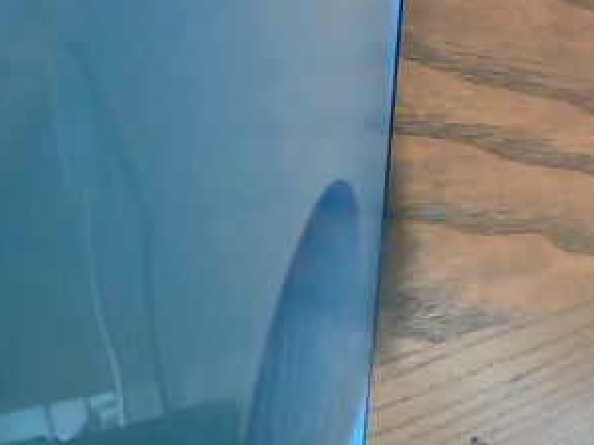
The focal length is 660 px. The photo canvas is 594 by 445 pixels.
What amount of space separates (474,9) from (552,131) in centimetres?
3.4

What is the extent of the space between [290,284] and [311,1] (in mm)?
36

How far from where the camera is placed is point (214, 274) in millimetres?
80

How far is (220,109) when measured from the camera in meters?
0.07

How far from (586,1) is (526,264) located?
1.97 inches

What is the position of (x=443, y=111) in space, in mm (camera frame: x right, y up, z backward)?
(22, 17, -98)

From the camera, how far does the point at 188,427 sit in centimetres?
8.3

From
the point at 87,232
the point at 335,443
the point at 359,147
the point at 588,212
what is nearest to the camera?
the point at 87,232

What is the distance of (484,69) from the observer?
10.0 cm

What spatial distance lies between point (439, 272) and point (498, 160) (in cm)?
2.2

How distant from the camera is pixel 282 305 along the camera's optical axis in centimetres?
8.9

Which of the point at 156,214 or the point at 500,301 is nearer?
the point at 156,214

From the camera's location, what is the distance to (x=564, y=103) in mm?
115

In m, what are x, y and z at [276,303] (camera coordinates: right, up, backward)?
(-0.003, -0.011, -0.088)

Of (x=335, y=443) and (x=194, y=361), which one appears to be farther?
(x=335, y=443)

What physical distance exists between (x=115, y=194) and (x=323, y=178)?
0.03m

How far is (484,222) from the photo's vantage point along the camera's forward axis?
0.375ft

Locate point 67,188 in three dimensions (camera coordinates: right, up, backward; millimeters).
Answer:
(-22, 3, -65)

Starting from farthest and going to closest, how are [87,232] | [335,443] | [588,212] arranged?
1. [588,212]
2. [335,443]
3. [87,232]

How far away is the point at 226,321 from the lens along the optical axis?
0.08 meters

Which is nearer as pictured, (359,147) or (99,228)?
(99,228)

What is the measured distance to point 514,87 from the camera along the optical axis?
0.346 ft

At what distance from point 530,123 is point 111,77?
2.95 inches
